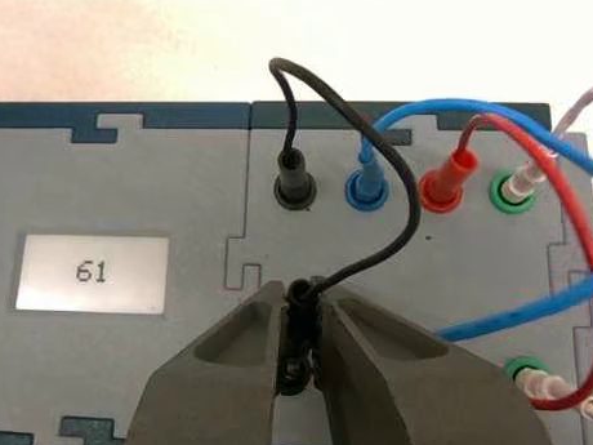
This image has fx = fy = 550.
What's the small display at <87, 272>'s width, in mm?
25 millimetres

